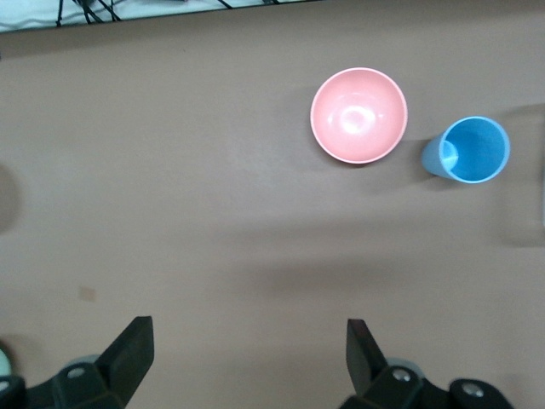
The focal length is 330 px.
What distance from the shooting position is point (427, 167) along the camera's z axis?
496 mm

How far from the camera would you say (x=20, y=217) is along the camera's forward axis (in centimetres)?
57.7

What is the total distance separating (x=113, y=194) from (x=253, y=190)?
9.49 inches

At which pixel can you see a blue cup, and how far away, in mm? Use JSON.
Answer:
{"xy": [470, 150], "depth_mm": 471}

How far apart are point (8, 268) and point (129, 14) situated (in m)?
0.49

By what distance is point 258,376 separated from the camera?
0.56 metres

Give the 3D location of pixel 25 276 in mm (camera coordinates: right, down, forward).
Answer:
(-446, 126, 583)

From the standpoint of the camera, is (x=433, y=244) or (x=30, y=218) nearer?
(x=433, y=244)

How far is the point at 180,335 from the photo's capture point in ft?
1.86

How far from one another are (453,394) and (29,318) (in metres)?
0.71

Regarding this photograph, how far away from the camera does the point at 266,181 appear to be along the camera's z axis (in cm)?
53.8

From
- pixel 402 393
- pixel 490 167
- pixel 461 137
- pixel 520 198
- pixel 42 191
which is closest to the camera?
pixel 402 393

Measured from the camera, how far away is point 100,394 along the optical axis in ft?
0.31

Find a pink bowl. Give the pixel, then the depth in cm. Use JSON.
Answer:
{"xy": [358, 114], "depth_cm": 50.6}

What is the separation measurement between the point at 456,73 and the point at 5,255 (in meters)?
0.82

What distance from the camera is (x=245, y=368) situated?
56.1cm

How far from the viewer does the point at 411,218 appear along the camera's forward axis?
52.4 cm

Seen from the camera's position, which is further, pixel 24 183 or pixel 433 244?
pixel 24 183

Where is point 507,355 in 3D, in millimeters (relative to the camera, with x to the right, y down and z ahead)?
(375, 241, 525)
